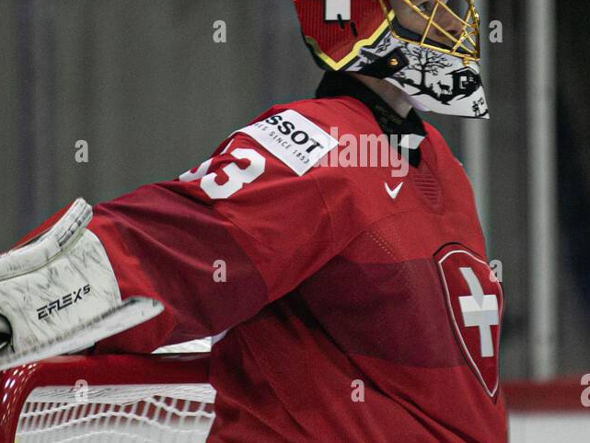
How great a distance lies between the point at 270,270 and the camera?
2.90 meters

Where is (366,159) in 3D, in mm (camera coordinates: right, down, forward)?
(91, -78, 3215)

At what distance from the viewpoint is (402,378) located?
318cm

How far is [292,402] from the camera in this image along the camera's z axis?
10.3 feet

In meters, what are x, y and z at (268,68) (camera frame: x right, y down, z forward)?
(-0.09, -0.51, 8.59)

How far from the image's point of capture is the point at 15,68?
339 inches

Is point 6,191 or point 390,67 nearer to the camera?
point 390,67

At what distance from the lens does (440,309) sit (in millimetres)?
3256

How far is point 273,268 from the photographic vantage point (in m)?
2.91

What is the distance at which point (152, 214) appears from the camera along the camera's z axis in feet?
9.38

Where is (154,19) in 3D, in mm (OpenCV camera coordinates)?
(-493, -706, 8946)

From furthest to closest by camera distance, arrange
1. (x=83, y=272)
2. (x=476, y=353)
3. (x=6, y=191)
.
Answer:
1. (x=6, y=191)
2. (x=476, y=353)
3. (x=83, y=272)

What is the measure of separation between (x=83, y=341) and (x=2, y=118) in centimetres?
598

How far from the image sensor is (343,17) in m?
3.56

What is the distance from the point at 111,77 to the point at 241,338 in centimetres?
562

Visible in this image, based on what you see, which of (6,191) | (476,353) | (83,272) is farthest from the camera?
(6,191)

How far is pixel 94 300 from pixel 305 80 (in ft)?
19.2

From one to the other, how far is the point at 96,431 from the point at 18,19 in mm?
4482

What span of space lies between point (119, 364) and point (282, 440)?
0.79 meters

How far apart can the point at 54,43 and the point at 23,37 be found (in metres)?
0.11

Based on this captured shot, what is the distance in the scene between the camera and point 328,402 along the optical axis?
3129 millimetres

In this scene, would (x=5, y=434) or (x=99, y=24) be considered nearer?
(x=5, y=434)

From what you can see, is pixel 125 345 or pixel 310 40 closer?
pixel 125 345
